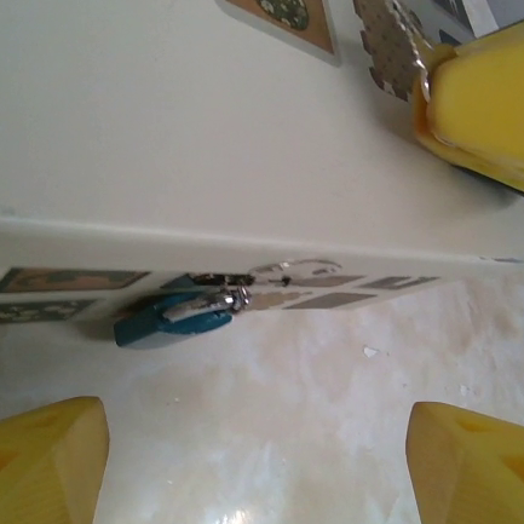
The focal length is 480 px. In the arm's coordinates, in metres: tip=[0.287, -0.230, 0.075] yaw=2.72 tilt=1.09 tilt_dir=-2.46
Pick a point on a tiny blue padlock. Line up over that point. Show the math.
Tiny blue padlock: at (173, 318)
Spot straight below the gripper: (116, 441)
Offset right in the image ≈ -0.008 m, after correcting for the viewing angle (in raw pixels, the point is right of the landing spot)
Offset up in the image ≈ 0.025 m
Image right, in the arm's axes = (cos(yaw), sin(yaw)) = (cos(2.72), sin(2.72)) = (-0.912, 0.409)
Image up, in the arm's axes = (-sin(yaw), cos(yaw)) = (-0.409, -0.912)
Move = offset right * image right + offset up * image up = -0.008 * (-0.912, 0.409) + 0.025 * (-0.409, -0.912) = (-0.003, -0.026) m
Target = tip + move = (0.287, -0.230) + (-0.003, -0.026) = (0.284, -0.256) m
Distance to move = sqrt((-0.003)^2 + (-0.026)^2) = 0.026 m
Lined up before moving (within 0.02 m)? 0.026 >= 0.02, so no
